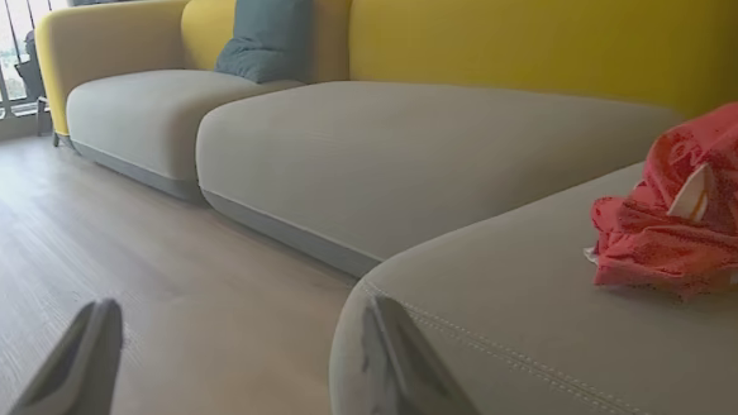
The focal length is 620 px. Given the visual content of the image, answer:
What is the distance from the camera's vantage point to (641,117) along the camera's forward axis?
121.3cm

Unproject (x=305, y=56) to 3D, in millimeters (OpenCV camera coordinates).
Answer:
(-199, -463, 1925)

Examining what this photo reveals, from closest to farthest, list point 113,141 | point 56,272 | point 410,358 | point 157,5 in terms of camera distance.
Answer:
point 410,358, point 56,272, point 113,141, point 157,5

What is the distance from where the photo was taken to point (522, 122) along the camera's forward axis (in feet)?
3.870

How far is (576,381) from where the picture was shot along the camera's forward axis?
1.578 ft

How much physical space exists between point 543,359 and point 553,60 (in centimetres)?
108.4

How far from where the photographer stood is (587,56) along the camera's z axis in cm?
140.2

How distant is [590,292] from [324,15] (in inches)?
59.77

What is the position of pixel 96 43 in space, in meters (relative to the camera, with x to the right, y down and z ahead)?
(-1.138, -0.695, 2.494)

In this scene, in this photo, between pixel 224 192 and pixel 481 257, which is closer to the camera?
pixel 481 257

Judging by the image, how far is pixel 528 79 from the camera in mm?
1507

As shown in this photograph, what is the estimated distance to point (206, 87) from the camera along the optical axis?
6.162 feet

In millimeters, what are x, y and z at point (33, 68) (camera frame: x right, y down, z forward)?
(-1626, -686, 2835)

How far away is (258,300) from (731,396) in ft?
3.259

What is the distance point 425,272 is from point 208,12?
6.966 feet

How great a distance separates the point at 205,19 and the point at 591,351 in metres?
2.303

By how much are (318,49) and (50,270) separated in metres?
1.015

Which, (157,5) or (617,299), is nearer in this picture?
(617,299)

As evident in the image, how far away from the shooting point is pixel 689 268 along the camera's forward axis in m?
0.511

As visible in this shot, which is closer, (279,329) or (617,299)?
(617,299)

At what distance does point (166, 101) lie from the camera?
180.6 cm

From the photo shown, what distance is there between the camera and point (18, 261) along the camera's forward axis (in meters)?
1.510

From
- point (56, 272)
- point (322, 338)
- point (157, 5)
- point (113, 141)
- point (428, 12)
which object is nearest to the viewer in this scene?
point (322, 338)
